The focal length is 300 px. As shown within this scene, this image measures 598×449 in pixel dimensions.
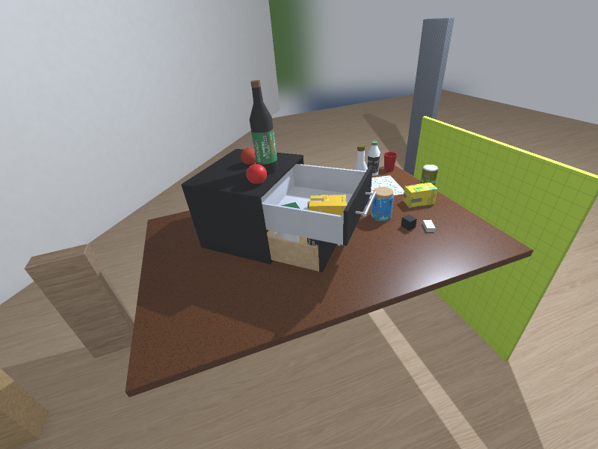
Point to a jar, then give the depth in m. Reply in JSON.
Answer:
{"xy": [382, 204], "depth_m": 1.231}

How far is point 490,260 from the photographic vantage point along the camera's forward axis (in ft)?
3.423

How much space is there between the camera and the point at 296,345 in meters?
1.699

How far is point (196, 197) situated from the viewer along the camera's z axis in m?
1.072

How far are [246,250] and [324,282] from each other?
0.316 m

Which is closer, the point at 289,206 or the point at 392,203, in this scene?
the point at 289,206

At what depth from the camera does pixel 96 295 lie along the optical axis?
1522 millimetres

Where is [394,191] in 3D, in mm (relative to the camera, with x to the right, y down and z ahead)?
(465, -159, 1481)

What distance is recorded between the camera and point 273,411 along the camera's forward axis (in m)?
1.419

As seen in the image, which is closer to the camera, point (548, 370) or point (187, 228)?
point (187, 228)

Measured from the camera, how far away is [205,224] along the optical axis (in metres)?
1.134

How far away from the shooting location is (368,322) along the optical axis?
5.874 ft

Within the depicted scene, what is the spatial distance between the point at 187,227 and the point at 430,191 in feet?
3.554

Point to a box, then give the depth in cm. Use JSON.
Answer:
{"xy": [419, 194], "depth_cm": 132.3}

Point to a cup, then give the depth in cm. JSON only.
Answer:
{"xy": [389, 161], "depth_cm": 162.3}

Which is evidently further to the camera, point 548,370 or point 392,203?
point 548,370

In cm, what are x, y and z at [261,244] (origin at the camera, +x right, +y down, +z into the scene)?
(-13.3, 7.0, 106.9)

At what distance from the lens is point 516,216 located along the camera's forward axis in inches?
50.47

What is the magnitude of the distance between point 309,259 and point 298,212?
186 millimetres

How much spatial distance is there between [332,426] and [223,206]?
109.0cm
